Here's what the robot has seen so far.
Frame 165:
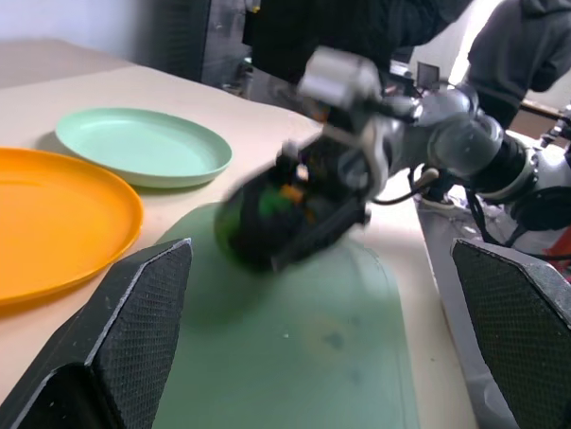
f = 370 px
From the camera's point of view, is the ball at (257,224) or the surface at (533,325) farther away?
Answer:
the ball at (257,224)
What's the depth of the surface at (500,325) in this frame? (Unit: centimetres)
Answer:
7.8 cm
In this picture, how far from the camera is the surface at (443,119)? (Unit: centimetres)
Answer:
31.7 cm
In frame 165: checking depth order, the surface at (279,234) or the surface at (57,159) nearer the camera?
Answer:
the surface at (279,234)
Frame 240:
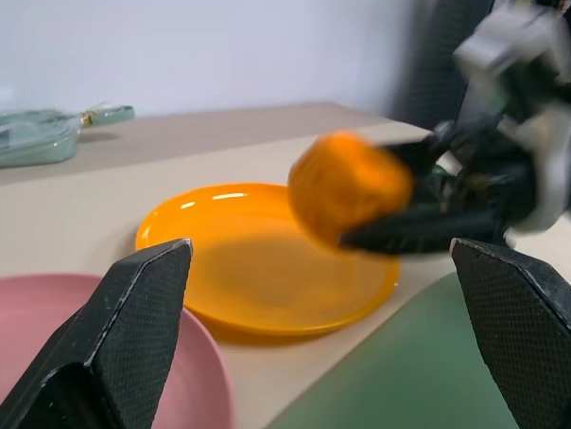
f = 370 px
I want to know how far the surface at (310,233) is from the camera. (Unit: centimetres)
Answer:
21.3 cm
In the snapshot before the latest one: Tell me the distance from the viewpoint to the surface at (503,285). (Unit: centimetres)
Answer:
7.8 cm
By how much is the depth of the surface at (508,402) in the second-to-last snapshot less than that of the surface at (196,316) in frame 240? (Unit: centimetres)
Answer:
14.9 cm
